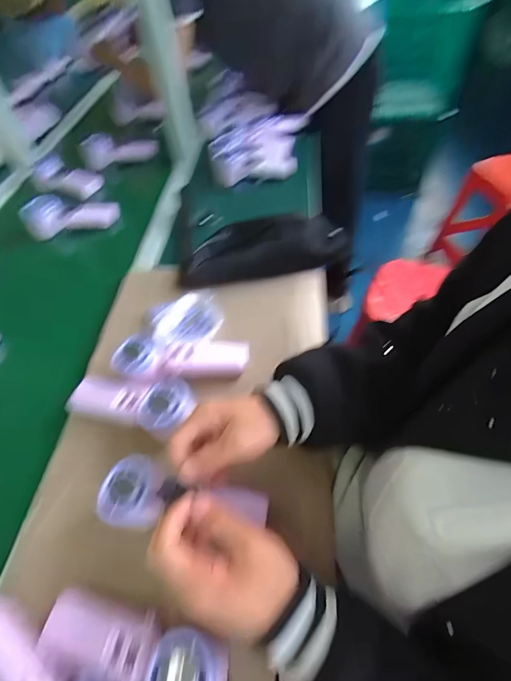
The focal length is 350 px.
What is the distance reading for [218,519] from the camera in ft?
0.916

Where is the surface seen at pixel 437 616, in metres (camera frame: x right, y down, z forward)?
(0.139, 0.211, 0.267)

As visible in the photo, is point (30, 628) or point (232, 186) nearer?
point (30, 628)

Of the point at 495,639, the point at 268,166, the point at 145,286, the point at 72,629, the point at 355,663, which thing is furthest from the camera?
the point at 268,166

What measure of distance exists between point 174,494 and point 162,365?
18.1 centimetres

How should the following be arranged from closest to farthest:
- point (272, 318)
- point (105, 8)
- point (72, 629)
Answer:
point (72, 629) → point (272, 318) → point (105, 8)

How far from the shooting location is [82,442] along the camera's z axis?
1.430 ft

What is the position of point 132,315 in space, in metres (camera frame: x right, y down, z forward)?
(-0.205, -0.041, 0.580)

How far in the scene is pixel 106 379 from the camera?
459 millimetres

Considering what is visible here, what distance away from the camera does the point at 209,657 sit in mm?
274

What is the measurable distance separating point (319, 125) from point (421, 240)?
1442 mm

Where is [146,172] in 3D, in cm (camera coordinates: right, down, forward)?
(-27.6, -42.7, 88.9)

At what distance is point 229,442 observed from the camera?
0.314 m

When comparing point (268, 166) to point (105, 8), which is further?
point (105, 8)

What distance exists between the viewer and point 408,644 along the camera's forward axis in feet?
0.874

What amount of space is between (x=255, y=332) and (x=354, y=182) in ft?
4.028

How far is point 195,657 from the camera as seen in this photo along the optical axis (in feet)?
0.894

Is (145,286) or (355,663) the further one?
(145,286)

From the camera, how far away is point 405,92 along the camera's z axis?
1.474 meters

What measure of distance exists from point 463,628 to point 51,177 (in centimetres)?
101.0

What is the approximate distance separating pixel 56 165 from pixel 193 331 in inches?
23.26

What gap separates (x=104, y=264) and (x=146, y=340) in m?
0.382

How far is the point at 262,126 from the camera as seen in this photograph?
880 mm
